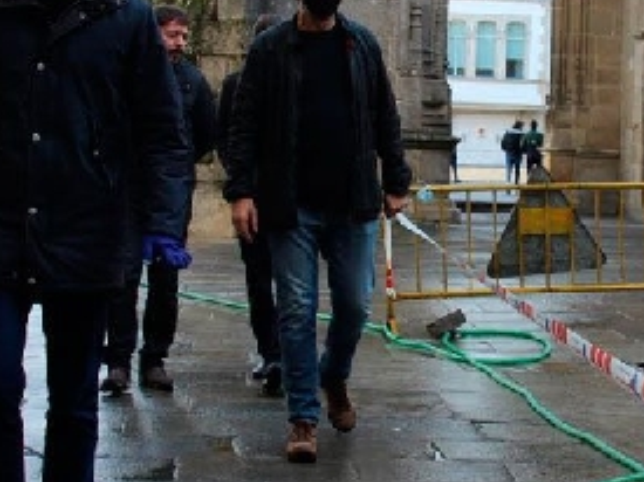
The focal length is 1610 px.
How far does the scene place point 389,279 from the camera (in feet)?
30.0

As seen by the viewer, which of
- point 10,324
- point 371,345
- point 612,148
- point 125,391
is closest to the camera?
point 10,324

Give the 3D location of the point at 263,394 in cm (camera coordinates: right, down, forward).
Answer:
(-25, 67, 705)

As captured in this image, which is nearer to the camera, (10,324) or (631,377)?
(10,324)

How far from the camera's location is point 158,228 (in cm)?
412

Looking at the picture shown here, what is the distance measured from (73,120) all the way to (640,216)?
18731 millimetres

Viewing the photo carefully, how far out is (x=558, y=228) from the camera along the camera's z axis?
10.3 meters

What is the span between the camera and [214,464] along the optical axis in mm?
5644

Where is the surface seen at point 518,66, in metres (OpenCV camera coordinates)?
(7.58, -6.73, 61.59)

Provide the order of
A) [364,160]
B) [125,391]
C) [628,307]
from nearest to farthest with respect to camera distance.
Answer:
[364,160] → [125,391] → [628,307]

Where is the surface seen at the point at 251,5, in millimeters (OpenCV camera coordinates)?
(-636, -2134, 14586)

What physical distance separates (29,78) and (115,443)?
90.8 inches

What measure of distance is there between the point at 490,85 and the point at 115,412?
56.4 meters

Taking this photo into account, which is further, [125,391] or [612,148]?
[612,148]

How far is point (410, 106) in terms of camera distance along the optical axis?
1671 centimetres

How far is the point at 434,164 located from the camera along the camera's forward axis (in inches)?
659

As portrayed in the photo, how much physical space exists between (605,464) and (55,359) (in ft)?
7.71

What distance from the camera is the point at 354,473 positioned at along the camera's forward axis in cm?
552

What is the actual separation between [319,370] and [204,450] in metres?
0.81

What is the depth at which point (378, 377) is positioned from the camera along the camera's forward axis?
24.9 feet

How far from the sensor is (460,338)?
29.1 ft

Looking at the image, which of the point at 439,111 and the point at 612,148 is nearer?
the point at 439,111

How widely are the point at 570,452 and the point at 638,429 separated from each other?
573 millimetres
